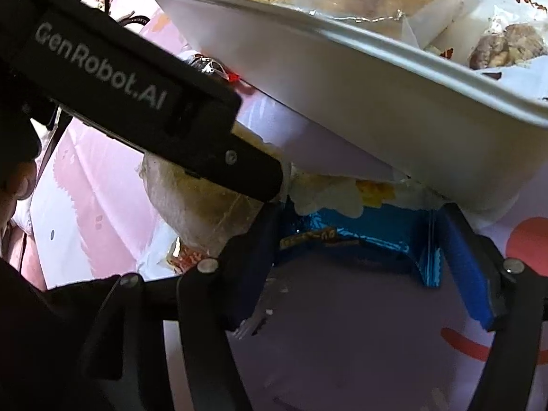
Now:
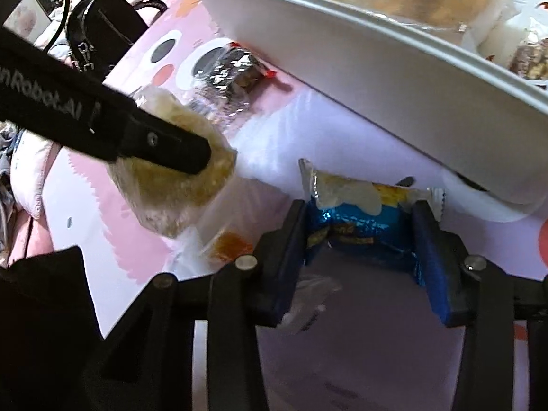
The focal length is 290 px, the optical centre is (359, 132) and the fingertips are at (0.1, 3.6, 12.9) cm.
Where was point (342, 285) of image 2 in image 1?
[288, 287]
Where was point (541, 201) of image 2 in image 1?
[508, 205]
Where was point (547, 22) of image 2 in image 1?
[512, 9]
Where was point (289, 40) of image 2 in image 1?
[244, 49]
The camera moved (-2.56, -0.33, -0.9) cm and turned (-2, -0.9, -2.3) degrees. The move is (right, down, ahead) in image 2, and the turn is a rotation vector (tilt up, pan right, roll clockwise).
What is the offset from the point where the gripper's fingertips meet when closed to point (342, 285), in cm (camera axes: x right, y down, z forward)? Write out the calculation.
In image 1: (288, 287)
Lens distortion: too large to triangulate
Depth ≈ 12.8 cm
Right of the camera ≈ -0.9 cm
Down from the camera ≈ 7.5 cm
From the fingertips = (right, down, depth) - fingertips = (-0.9, 7.5, 12.8) - (0.1, 3.6, 12.9) = (-1.0, 3.9, -0.1) cm
If I closed now, would that point be between the fingertips? no
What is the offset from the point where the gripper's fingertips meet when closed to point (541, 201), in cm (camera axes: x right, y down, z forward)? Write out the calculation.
In image 1: (508, 205)
Lens distortion: too large to triangulate
Depth ≈ 13.0 cm
Right of the camera ≈ 9.7 cm
Down from the camera ≈ 3.7 cm
From the fingertips = (right, down, depth) - fingertips = (9.7, 3.7, 13.0) - (0.1, 3.6, 12.9) = (9.6, 0.1, 0.1) cm
If I closed now, would that point be between the fingertips? no
